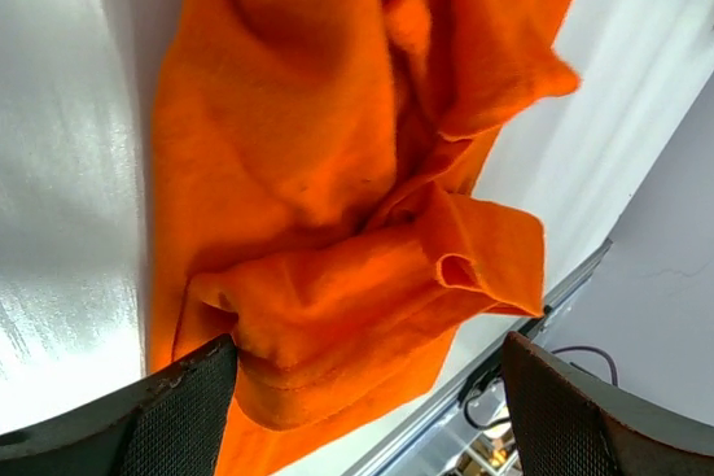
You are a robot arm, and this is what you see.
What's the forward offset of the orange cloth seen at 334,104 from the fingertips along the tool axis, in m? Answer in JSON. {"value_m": 0.015}
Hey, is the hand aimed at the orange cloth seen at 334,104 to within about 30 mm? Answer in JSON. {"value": false}
